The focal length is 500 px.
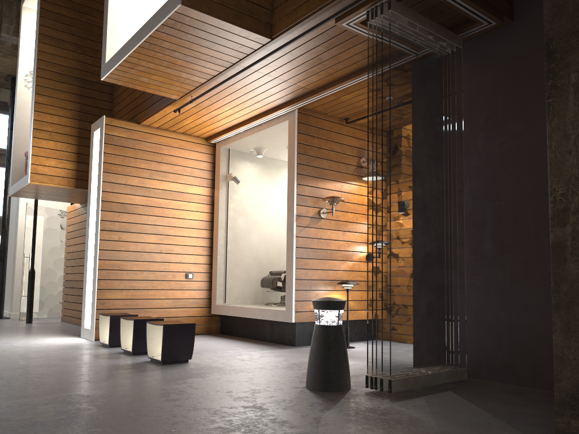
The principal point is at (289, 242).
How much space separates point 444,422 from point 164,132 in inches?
235

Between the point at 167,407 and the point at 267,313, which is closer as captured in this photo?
the point at 167,407

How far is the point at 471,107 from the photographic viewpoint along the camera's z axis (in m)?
4.56

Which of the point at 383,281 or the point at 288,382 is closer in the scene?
the point at 383,281

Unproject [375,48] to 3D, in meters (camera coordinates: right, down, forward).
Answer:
(0.68, -1.53, 3.96)

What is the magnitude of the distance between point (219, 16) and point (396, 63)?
5.31ft

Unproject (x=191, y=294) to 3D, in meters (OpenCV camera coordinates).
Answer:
(-1.49, 0.79, 7.59)

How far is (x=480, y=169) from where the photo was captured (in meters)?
4.45

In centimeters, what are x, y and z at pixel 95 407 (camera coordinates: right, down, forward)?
(-122, 104, 315)

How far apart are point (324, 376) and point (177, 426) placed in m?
1.30

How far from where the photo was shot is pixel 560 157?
6.47ft

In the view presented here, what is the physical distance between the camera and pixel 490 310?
4286 mm

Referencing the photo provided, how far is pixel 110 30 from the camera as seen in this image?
5618 mm

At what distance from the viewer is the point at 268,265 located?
27.2 ft

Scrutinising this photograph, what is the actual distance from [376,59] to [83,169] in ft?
18.2

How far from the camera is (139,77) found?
18.3 ft

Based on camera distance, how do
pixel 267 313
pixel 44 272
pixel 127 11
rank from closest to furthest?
pixel 127 11
pixel 267 313
pixel 44 272

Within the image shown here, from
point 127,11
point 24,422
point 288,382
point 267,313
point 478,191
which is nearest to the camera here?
point 24,422

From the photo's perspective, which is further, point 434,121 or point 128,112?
point 128,112

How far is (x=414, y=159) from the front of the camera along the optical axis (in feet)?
12.8

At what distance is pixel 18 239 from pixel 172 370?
761cm

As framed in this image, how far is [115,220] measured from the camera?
22.7 feet

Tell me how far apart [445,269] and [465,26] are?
2107mm
